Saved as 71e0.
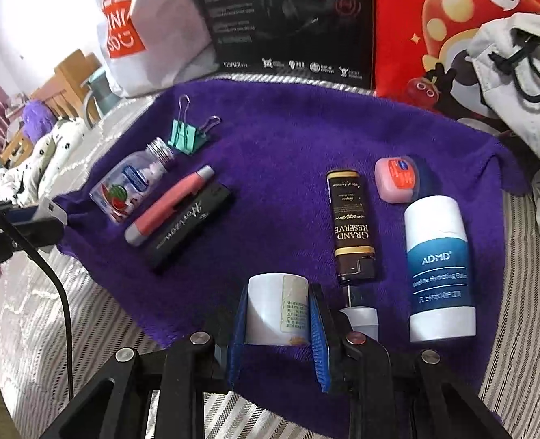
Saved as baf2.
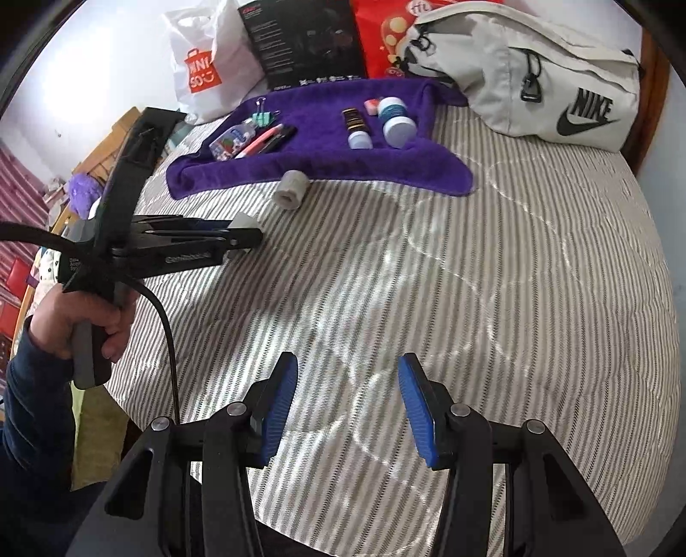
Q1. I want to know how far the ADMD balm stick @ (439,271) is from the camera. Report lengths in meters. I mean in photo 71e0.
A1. 0.095 meters.

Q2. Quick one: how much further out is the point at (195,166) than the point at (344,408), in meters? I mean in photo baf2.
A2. 0.125 meters.

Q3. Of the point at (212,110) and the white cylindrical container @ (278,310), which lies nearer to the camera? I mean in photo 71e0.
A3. The white cylindrical container @ (278,310).

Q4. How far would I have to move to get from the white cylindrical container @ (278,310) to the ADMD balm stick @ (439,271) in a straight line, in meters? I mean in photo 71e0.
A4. 0.077 meters.

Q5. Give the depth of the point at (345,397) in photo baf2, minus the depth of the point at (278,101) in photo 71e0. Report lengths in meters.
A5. -0.041 meters.

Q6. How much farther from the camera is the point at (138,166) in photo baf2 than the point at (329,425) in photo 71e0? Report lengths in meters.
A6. 0.022 meters.

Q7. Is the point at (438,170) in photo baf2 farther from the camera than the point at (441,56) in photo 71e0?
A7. Yes.

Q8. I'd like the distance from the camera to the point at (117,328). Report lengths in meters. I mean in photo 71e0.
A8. 0.152 meters.

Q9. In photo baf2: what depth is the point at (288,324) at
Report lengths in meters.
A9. 0.197 meters.

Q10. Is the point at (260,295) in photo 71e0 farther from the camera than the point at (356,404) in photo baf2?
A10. No.

